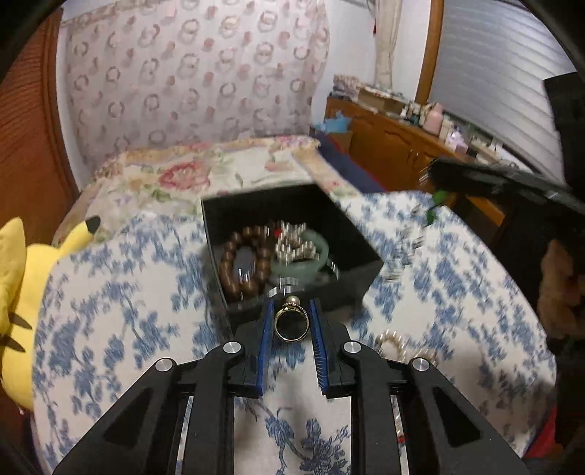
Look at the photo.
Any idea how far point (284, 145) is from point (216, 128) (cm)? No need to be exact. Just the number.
91
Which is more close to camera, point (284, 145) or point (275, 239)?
point (275, 239)
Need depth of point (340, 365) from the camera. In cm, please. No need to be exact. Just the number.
7
